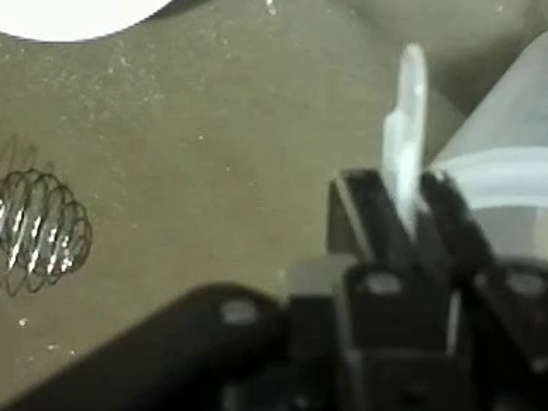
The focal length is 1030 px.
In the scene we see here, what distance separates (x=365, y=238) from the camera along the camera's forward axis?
148 mm

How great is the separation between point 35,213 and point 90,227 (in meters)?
0.029

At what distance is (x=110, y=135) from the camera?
0.447 metres

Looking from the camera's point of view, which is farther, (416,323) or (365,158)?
(365,158)

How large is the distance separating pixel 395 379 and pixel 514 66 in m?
0.256

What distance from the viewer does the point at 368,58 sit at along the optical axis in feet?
1.286

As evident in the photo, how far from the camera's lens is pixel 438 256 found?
0.146m

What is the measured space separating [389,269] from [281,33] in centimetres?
27.6

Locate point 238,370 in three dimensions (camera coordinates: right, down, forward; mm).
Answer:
(-4, 18, 115)

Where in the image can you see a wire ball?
(23,235)

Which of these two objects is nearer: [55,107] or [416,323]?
[416,323]

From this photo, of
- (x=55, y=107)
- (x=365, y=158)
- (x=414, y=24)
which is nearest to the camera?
(x=414, y=24)

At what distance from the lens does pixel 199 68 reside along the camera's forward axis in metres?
0.418

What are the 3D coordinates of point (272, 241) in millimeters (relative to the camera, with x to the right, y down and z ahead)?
(-1, 15, 439)

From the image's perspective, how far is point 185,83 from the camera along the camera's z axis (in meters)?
0.424

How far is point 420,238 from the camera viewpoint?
0.153m

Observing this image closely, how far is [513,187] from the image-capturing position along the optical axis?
0.655ft

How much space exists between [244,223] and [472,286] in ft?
1.007
